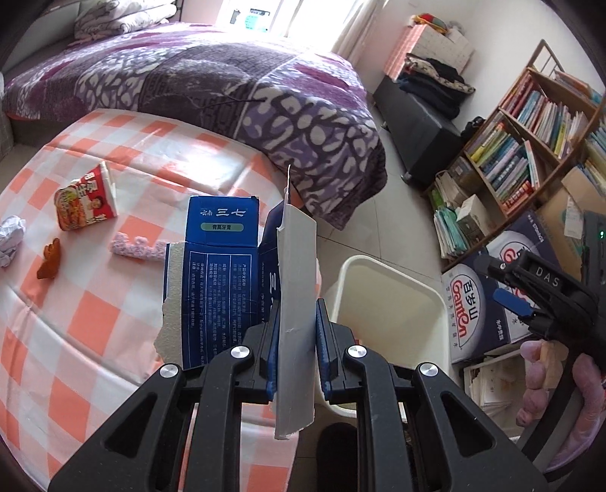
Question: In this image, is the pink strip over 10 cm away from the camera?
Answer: Yes.

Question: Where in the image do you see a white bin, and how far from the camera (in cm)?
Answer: <428, 295>, 35.8 cm

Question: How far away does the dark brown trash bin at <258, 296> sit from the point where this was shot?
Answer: There isn't a dark brown trash bin in this view.

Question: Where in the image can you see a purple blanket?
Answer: <227, 83>

